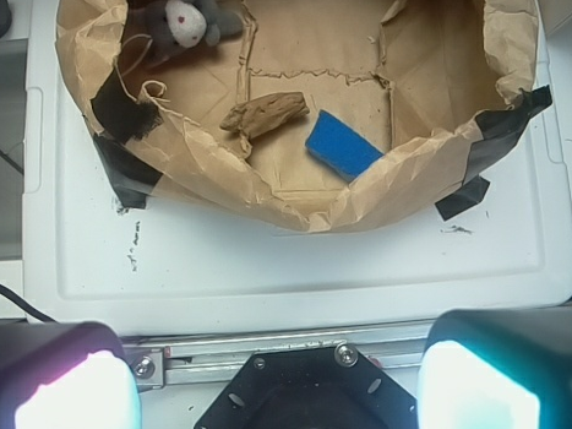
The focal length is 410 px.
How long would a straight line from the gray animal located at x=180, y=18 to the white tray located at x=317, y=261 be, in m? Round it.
around 0.19 m
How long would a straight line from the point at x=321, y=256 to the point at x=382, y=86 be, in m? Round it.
around 0.13 m
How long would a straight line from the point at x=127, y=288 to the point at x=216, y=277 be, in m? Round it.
around 0.06 m
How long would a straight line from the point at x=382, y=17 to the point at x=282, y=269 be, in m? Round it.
around 0.20 m
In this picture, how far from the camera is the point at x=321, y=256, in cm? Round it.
around 29 cm
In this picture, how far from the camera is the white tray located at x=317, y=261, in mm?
around 285 mm
